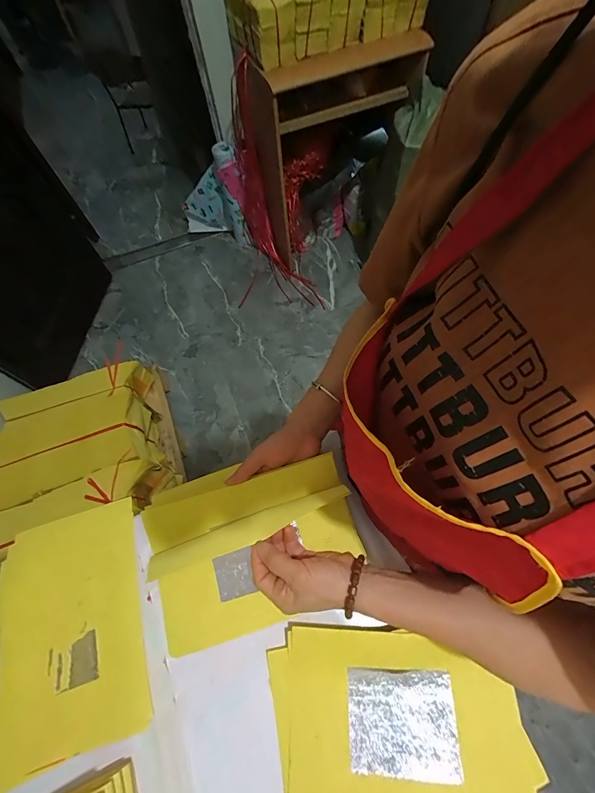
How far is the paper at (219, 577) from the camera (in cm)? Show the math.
Edges: (149, 580), (351, 513)
True span ≈ 24.2 cm
Apparent span = √((351 − 149)² + (580 − 513)²) = 213 px
Focal length ≈ 330 px
Depth = focal length × true span ÷ apparent span = 330 × 24.2 ÷ 213 = 37.5 cm
